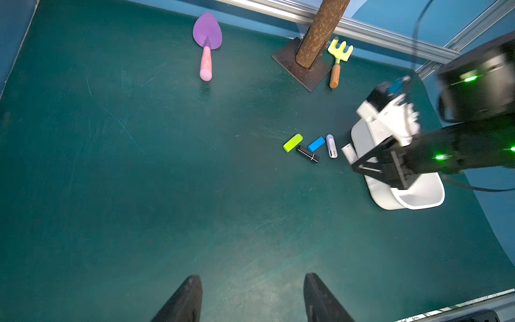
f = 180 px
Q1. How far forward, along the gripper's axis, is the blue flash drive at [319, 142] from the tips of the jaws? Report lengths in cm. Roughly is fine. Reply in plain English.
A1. To be level with the blue flash drive at [319, 142], the gripper must still advance 33 cm.

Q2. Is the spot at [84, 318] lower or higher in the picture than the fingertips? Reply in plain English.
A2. In the picture, the spot at [84, 318] appears lower than the fingertips.

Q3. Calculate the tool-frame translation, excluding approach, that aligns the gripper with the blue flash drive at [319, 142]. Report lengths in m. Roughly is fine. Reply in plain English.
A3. The in-plane displacement from the gripper axis to the blue flash drive at [319, 142] amounts to 0.15 m to the right and 0.05 m down.

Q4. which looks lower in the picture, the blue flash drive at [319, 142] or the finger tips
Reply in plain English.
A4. In the picture, the finger tips appear lower than the blue flash drive at [319, 142].

